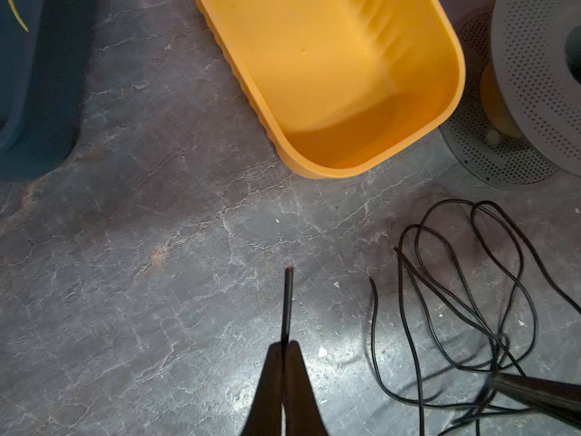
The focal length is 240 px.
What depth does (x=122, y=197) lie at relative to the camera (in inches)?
8.20

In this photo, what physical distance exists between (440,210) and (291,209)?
0.516ft

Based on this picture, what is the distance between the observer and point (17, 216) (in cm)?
19.4

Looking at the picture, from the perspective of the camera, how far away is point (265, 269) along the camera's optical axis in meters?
0.226

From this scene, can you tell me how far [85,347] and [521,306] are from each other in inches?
16.61

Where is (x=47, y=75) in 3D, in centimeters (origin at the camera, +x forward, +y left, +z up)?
(15.7, 16.2, 8.8)

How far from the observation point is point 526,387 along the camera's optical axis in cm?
11.9

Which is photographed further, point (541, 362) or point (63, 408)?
point (541, 362)

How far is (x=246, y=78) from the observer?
0.165 m

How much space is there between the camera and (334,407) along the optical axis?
0.229m

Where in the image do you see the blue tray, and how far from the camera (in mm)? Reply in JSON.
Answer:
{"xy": [43, 113], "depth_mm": 157}

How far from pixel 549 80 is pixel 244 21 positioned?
267mm

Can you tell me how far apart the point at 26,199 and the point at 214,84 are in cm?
18.2

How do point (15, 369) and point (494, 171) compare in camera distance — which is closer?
point (15, 369)

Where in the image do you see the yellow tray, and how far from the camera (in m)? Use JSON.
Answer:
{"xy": [333, 172], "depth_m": 0.171}

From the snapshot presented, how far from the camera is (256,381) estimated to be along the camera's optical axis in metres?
0.219

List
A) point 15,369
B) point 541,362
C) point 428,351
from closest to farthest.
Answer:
point 15,369, point 428,351, point 541,362

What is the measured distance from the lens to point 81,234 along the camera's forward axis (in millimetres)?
201

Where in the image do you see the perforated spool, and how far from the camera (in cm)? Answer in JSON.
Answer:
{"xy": [541, 95], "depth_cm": 20.5}

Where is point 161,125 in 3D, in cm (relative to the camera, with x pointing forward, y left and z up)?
(21.7, 11.7, 7.8)
